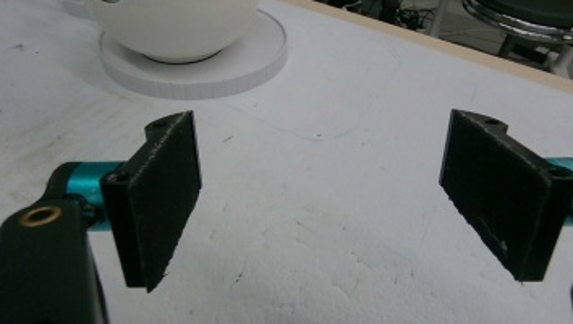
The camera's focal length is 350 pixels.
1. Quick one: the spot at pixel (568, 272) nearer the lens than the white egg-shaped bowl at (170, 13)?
yep
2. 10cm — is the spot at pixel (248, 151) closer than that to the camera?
nope
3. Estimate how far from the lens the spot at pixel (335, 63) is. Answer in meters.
It's roughly 0.32m from the lens.
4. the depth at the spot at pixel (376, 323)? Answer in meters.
That's 0.16m.
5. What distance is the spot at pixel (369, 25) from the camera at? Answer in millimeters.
About 421mm.
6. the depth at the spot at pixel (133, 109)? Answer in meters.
Somewhere near 0.26m.
